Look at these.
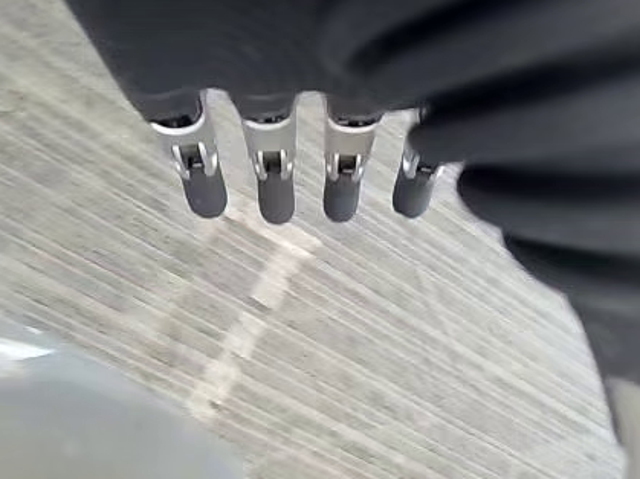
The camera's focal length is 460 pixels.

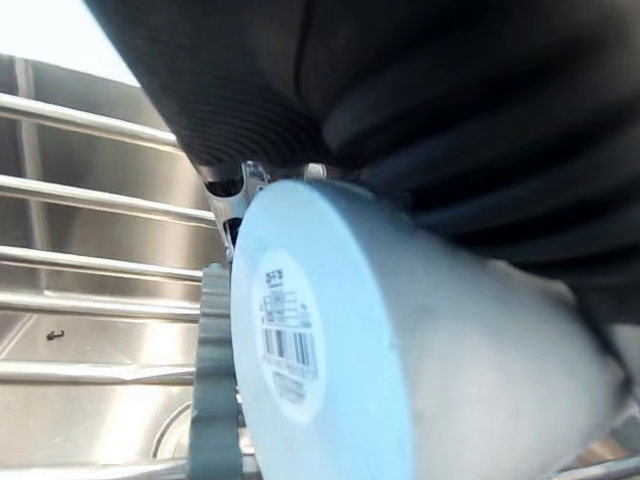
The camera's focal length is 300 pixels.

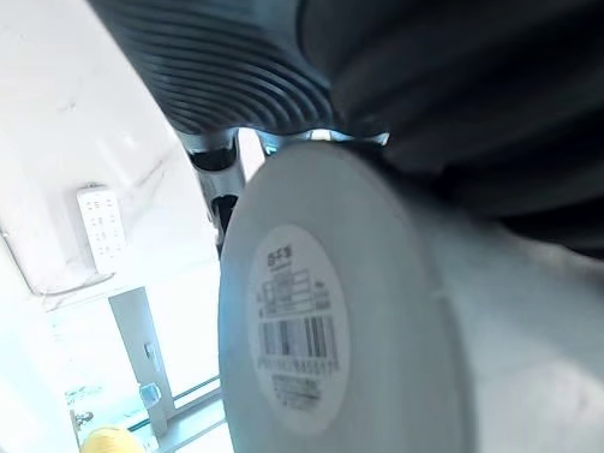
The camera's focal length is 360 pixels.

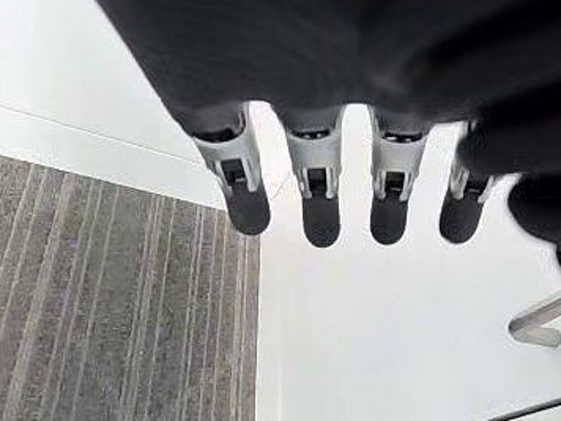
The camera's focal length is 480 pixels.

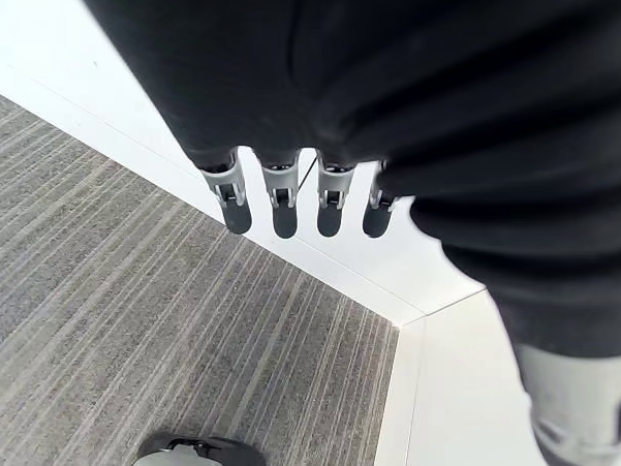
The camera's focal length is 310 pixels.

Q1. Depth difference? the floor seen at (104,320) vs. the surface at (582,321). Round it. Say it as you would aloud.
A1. forty-five centimetres

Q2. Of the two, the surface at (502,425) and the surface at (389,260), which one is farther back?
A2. the surface at (389,260)

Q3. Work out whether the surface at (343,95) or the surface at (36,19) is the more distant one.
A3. the surface at (36,19)

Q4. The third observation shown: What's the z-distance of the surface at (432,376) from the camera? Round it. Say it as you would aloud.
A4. five centimetres

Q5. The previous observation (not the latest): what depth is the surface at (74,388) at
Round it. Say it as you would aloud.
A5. fifty-seven centimetres

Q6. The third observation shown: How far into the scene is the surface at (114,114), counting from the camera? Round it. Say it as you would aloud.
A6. seventy-five centimetres

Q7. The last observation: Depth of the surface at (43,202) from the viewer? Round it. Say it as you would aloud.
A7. fifty-six centimetres

